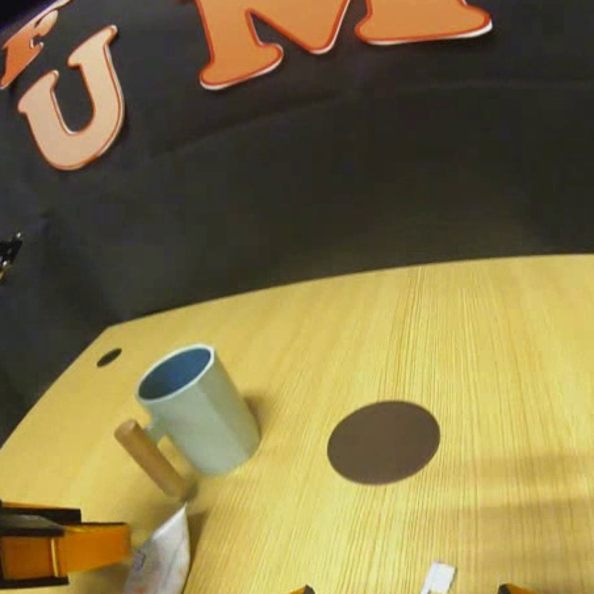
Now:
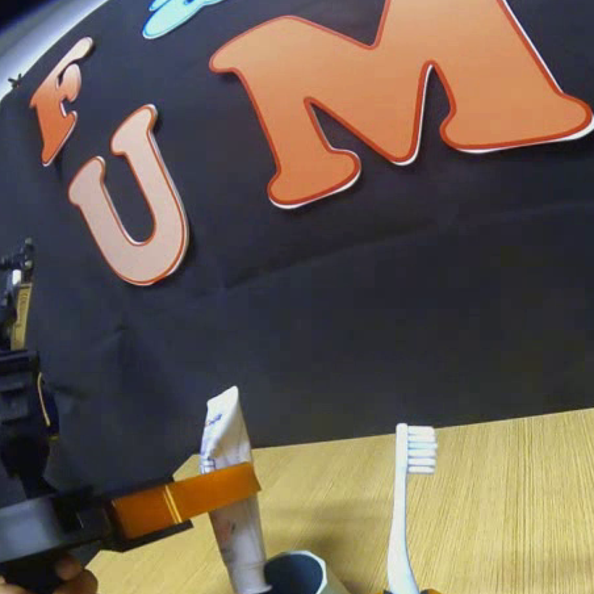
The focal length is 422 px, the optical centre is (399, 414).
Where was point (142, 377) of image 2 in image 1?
[57, 266]
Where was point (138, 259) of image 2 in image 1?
[72, 146]
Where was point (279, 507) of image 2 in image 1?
hidden
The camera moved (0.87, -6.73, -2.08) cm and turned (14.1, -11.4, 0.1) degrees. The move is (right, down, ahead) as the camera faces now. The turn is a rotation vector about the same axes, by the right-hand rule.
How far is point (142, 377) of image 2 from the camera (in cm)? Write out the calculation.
In image 1: (57, 266)
Lens distortion: too large to triangulate
Estimated depth ≈ 70.9 cm
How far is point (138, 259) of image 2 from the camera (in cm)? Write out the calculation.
In image 1: (72, 146)
Lens distortion: too large to triangulate
Estimated depth ≈ 54.2 cm
